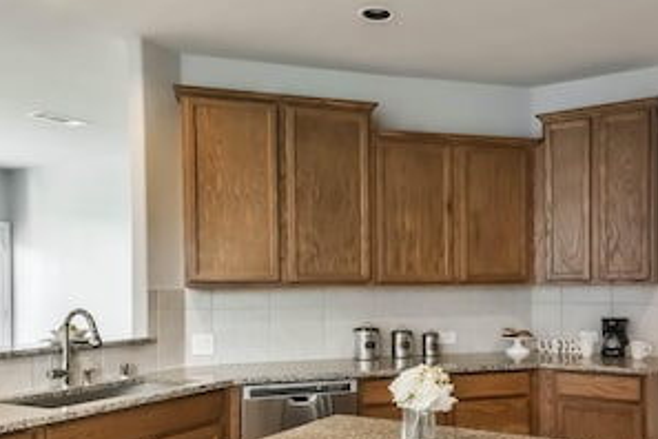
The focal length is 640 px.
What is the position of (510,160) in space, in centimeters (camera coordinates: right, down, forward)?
(119, -37, 408)

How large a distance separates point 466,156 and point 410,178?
40 centimetres

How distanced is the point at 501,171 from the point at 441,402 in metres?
2.69

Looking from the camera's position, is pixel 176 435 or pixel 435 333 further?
pixel 435 333

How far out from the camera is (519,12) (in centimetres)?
319

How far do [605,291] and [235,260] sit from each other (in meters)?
2.34

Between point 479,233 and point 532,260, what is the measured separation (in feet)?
1.33

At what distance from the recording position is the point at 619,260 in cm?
364

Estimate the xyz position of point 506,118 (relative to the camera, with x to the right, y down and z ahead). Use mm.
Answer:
(1243, -690, 4388)

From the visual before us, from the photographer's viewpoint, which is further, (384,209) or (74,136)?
(74,136)

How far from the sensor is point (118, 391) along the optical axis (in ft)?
10.5

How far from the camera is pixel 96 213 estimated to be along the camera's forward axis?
7.35 m

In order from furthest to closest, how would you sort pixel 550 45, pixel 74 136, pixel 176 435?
pixel 74 136 → pixel 550 45 → pixel 176 435

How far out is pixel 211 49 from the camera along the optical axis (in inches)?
155

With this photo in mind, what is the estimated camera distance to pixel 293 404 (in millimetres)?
3336

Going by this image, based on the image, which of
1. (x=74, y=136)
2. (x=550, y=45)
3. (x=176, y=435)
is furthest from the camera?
(x=74, y=136)

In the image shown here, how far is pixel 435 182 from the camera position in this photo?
4005 mm

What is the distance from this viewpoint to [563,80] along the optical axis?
4214mm

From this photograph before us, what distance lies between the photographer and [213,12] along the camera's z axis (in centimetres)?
339

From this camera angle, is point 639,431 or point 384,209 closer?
point 639,431

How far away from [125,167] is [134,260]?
3.76 meters

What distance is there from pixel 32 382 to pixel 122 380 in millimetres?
413

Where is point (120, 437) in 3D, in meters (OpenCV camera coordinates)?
(-0.87, 0.94, 2.81)
